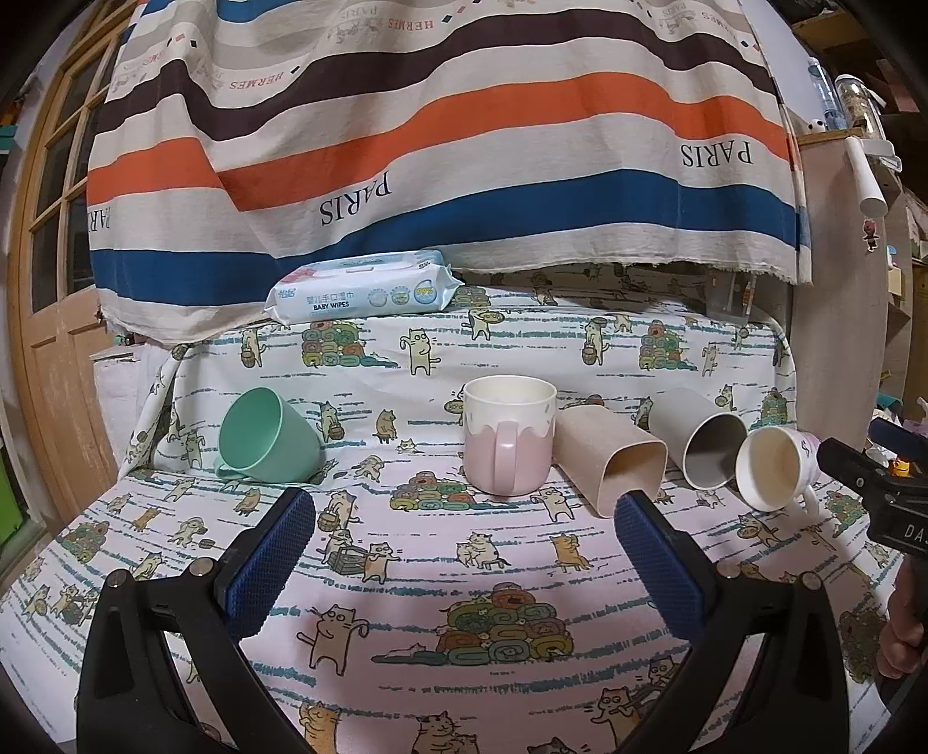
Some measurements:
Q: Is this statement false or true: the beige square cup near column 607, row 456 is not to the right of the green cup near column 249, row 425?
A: False
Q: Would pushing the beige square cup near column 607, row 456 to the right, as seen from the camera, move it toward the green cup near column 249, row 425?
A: No
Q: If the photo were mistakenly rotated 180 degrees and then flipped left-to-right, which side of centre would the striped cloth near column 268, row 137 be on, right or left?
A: Left
